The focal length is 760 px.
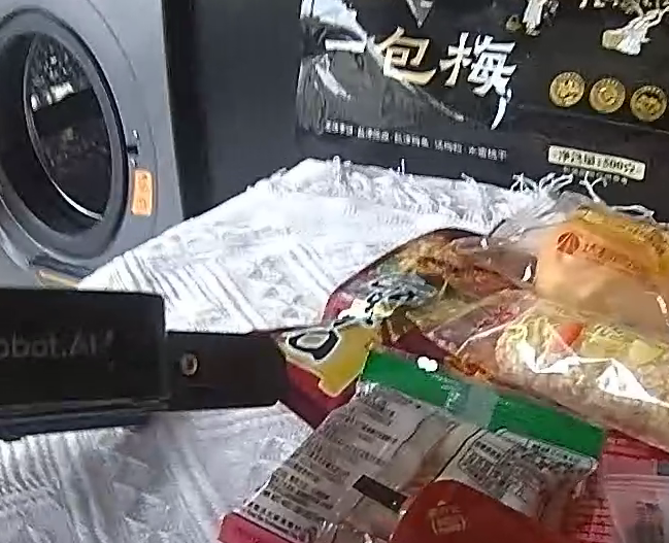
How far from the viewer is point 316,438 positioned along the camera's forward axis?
18.8 cm

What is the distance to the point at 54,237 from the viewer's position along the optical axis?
3.702 ft

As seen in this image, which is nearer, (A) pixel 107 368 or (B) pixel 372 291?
(A) pixel 107 368

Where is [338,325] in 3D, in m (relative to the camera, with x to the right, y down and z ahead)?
(0.001, 0.017, 0.241)

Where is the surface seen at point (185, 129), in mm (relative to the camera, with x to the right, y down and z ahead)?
(-178, -169, 884)

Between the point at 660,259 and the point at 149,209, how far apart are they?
81.6 cm

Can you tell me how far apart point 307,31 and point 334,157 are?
2.92 inches

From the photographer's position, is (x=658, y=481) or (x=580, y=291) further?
(x=580, y=291)

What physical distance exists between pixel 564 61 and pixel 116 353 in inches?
11.13

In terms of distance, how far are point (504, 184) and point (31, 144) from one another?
101.5cm

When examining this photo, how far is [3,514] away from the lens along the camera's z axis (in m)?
0.20

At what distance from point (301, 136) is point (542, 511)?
12.10 inches

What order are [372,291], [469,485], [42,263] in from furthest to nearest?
[42,263]
[372,291]
[469,485]

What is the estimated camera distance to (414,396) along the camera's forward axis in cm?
20.2

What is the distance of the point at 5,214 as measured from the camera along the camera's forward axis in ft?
3.87

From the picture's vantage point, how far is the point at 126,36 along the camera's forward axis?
85.4 centimetres

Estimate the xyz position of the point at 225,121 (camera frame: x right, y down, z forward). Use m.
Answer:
(-0.129, -0.173, 0.869)

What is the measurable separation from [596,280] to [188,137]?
72.5cm

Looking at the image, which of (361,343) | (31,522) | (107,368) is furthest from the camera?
(361,343)

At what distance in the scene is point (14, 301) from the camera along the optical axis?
114 millimetres

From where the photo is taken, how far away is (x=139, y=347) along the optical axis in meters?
0.13

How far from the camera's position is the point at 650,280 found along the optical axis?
0.22 m
